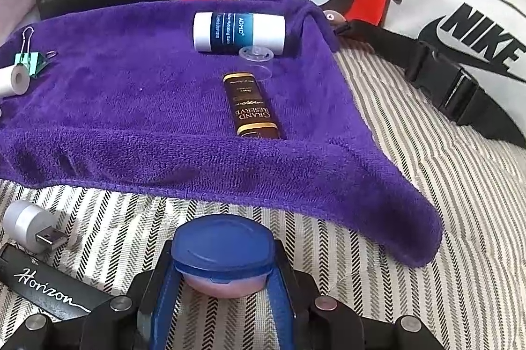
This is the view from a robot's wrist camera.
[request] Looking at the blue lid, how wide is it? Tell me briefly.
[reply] The breadth of the blue lid is about 0.037 meters.
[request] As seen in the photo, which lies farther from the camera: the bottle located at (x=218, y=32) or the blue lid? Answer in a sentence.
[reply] Checking the bottle located at (x=218, y=32) against the blue lid, the farther from the camera turns out to be the bottle.
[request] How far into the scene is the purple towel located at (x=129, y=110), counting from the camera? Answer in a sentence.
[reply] The photo places the purple towel located at (x=129, y=110) at a depth of 0.185 meters.
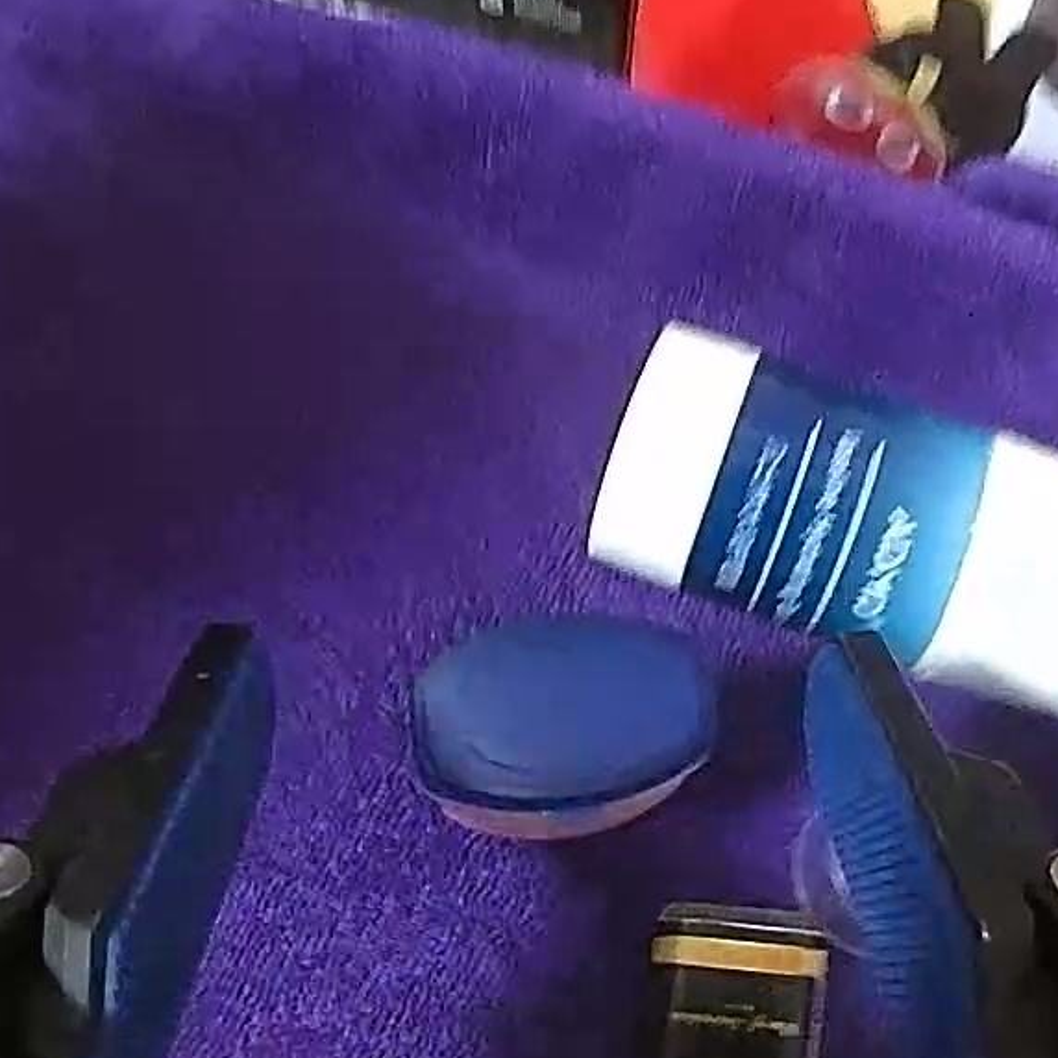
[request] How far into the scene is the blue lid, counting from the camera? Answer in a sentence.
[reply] The photo places the blue lid at a depth of 0.124 meters.
